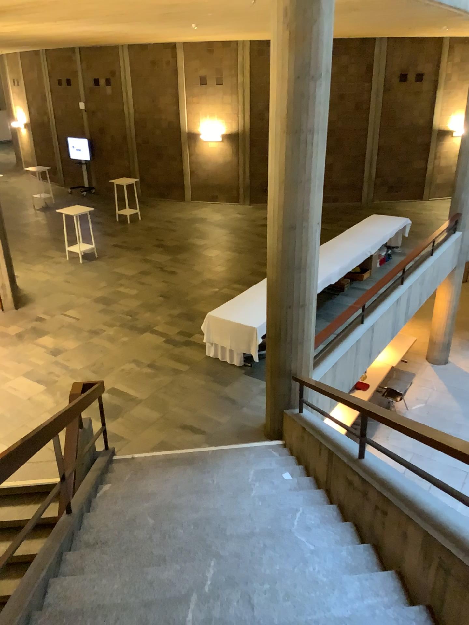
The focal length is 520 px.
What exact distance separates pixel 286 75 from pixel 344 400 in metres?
2.82

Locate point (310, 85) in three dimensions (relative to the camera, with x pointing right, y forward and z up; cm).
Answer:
(66, 450, 191)

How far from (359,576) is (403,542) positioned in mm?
334

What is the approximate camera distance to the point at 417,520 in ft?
8.50

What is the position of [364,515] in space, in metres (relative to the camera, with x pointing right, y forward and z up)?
(0.83, 3.30, -1.33)

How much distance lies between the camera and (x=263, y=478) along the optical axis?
15.0ft

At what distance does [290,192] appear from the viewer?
15.7 ft

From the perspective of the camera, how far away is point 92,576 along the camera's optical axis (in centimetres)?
296

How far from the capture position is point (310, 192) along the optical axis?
4.75 metres

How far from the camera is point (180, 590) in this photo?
109 inches

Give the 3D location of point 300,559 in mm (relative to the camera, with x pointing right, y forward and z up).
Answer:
(398, 3092, -1506)

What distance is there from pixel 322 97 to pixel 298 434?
306cm

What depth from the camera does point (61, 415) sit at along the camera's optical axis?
3342 millimetres

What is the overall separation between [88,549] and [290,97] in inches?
151

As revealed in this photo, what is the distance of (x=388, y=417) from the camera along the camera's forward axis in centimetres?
288

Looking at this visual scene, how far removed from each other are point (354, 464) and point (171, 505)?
4.90 feet

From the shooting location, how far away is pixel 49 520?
137 inches
